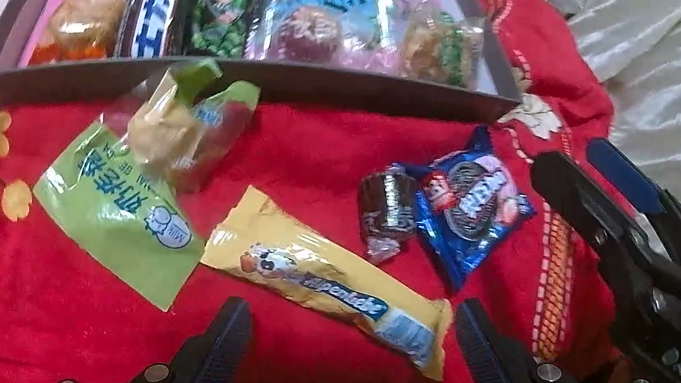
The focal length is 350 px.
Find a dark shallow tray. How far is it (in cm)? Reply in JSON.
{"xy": [267, 86], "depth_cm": 13.8}
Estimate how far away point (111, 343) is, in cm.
9.7
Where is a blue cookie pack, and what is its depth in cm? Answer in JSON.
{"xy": [470, 208], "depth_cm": 16.9}
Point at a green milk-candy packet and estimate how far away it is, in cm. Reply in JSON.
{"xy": [116, 214], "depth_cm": 10.8}
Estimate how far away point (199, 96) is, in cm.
11.6
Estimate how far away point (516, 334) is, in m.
0.180
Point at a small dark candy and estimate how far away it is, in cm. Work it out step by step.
Position in the image: (386, 208)
Edges: (387, 167), (387, 260)
Size in pixels = 260 - 167 = 93 px
Actual size ≈ 4.3 cm
Distance from the camera = focal length * actual size / size in pixels = 350 * 4.3 / 93 = 16.2 cm
